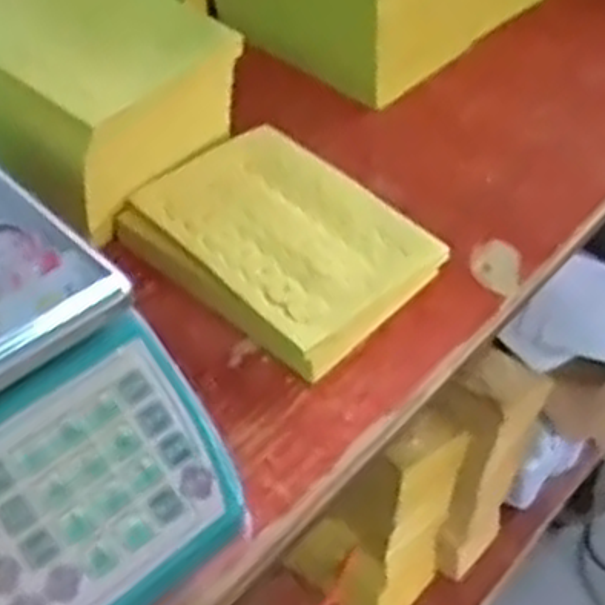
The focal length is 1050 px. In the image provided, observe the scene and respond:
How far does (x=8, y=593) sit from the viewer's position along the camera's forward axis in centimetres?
43.7

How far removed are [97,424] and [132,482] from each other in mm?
30

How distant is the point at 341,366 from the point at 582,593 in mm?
986

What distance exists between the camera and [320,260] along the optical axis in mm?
599

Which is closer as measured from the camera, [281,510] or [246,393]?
[281,510]

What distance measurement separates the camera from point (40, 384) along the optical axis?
466mm

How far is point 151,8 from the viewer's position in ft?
2.085

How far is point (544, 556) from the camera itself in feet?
4.712

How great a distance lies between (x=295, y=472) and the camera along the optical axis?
0.536m

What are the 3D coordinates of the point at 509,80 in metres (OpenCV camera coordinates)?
(0.149, -0.160, 0.749)

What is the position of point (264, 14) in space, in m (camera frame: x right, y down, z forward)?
(-0.028, -0.210, 0.753)

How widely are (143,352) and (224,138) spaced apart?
218 millimetres

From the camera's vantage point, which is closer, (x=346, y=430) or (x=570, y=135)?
(x=346, y=430)

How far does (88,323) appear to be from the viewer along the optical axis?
18.70 inches

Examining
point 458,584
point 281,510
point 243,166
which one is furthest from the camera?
point 458,584

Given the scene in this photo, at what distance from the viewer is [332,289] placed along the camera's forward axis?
583 millimetres

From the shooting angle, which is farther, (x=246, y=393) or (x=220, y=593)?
(x=246, y=393)

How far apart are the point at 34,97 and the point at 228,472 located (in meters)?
0.245

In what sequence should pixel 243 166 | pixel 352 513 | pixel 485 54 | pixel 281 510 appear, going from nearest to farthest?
pixel 281 510, pixel 243 166, pixel 485 54, pixel 352 513

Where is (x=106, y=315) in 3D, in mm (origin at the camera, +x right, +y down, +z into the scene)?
(-89, 6, 479)

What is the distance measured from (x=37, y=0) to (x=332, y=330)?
0.896 ft

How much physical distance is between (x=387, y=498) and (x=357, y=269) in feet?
1.273

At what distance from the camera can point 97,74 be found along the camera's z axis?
0.598 meters
